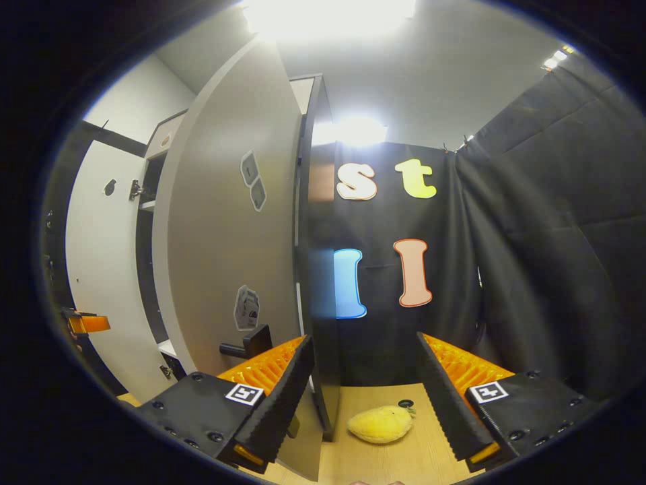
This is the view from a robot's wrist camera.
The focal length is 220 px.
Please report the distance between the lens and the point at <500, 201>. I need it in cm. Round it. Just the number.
61
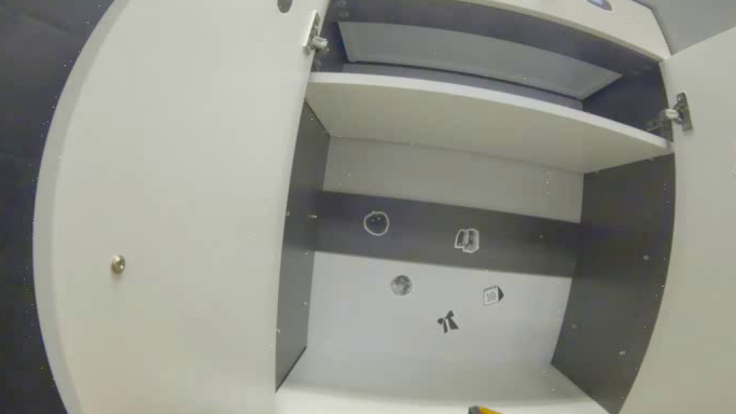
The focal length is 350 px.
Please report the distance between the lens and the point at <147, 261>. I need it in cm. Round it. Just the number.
14
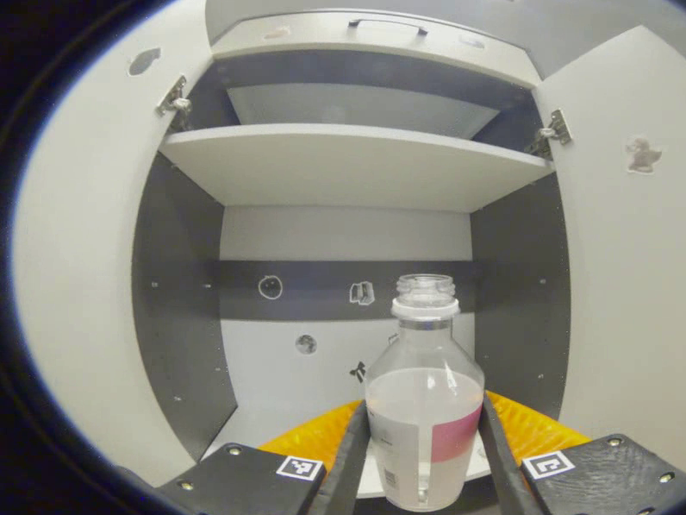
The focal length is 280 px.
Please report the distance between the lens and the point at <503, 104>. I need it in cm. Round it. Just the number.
35
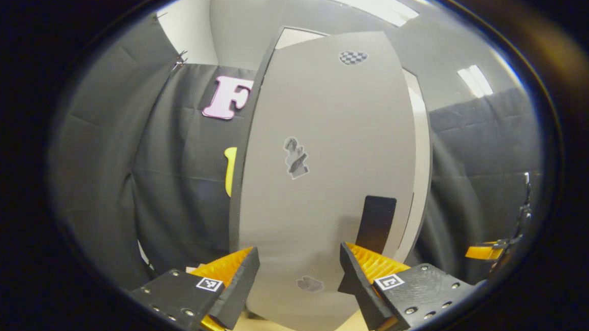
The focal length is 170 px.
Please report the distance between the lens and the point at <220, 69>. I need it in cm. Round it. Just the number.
84
